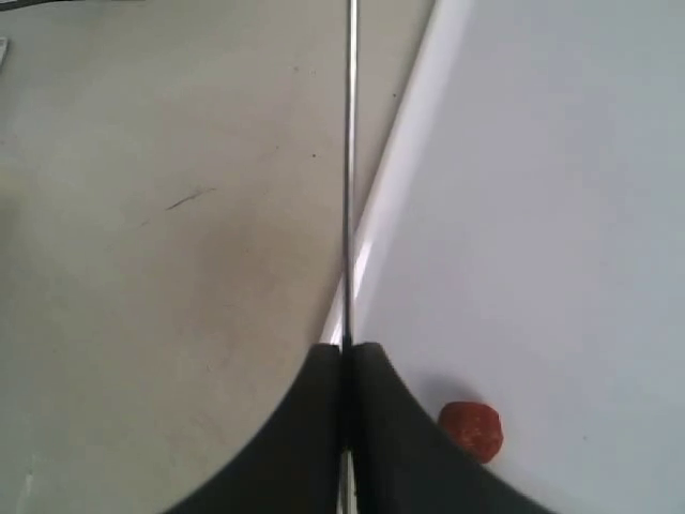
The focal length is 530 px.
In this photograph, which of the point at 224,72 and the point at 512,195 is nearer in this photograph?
the point at 512,195

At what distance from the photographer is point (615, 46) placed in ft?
0.74

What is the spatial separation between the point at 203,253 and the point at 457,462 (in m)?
0.34

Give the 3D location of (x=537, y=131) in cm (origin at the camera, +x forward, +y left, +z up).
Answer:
(24.0, -8.9, 4.8)

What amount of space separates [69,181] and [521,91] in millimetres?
505

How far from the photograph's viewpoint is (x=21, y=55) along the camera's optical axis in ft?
2.58

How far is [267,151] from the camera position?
1.205 ft

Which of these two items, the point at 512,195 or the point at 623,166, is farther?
the point at 512,195

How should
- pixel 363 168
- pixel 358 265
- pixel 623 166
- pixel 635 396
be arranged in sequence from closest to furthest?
pixel 635 396 → pixel 623 166 → pixel 358 265 → pixel 363 168

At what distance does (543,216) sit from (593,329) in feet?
0.17

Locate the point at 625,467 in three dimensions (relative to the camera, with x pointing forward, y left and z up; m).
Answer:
(0.188, -0.101, -0.082)

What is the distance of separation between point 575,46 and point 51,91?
25.84 inches

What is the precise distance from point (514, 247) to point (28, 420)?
49.3 cm

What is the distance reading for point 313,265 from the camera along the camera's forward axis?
313 millimetres

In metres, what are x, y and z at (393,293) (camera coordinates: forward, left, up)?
(0.270, -0.027, -0.030)

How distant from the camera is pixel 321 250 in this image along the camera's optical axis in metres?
0.31

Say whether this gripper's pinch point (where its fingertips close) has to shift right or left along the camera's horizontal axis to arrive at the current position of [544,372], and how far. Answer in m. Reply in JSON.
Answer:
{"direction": "right", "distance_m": 0.080}

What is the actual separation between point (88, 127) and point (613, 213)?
54.3 centimetres

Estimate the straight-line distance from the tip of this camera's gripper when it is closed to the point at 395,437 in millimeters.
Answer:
42

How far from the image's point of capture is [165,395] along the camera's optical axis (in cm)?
37.6

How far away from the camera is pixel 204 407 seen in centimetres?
34.5

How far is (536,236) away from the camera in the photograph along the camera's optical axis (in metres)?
0.23

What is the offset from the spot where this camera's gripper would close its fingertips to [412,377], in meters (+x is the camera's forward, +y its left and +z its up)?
(0.131, -0.033, -0.033)

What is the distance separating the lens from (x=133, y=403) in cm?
40.0

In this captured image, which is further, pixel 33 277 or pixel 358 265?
pixel 33 277

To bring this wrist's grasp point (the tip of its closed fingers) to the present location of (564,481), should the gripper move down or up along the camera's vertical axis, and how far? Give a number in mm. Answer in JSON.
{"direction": "down", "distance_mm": 58}

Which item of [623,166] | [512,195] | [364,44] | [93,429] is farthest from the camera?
[93,429]
